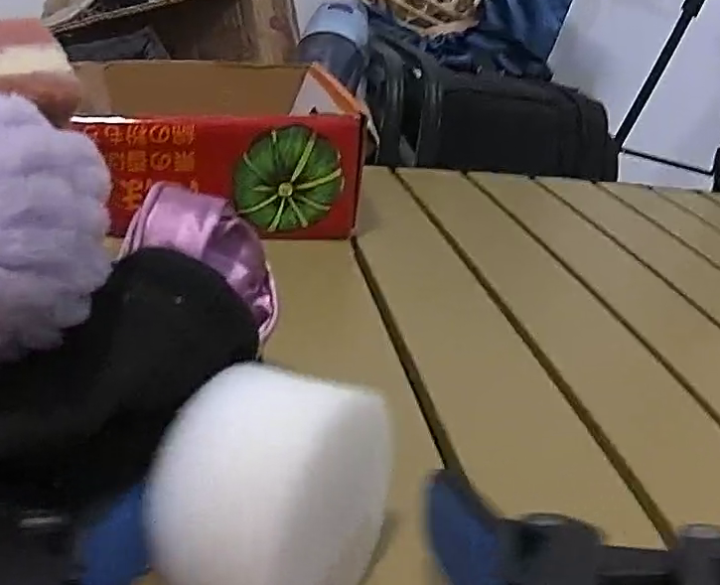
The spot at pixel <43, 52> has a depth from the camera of 18 cm.
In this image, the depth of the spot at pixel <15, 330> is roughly 13 cm.
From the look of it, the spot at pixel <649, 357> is 32 cm from the camera.
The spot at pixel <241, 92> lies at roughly 59 cm from the camera.
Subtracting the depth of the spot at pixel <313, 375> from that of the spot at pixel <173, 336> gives -12 cm.
